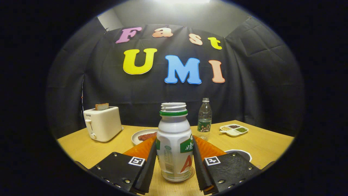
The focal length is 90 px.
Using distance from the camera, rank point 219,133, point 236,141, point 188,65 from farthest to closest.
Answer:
1. point 188,65
2. point 219,133
3. point 236,141

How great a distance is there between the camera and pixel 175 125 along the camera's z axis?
103 mm

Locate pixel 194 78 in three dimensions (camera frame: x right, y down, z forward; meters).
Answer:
(0.156, -0.232, 0.756)

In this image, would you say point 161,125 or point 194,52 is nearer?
point 161,125

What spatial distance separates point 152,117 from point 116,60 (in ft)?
2.23

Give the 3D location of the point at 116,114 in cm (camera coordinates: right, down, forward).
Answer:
(-31.7, 7.9, 39.2)

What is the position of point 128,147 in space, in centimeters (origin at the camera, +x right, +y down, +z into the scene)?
(-18.3, 20.4, 26.3)

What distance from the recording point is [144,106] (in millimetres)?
663

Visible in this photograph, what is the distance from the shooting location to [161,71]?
697 millimetres

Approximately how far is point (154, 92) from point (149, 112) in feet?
0.61

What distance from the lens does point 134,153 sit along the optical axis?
78mm

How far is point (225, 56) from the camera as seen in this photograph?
0.83 meters

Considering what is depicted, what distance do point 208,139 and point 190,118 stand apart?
385mm

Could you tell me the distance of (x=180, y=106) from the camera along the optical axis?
0.353ft

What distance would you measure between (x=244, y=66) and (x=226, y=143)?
103.9 cm

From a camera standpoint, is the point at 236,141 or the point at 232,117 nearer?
the point at 236,141

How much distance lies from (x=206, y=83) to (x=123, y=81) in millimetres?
733

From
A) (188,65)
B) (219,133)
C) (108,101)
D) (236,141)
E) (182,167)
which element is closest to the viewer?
(182,167)

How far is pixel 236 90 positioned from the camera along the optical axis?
79.9 centimetres

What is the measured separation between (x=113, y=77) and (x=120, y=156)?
0.78 metres

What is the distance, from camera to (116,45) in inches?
22.86

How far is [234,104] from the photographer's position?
810 mm

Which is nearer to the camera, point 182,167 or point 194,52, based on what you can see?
point 182,167
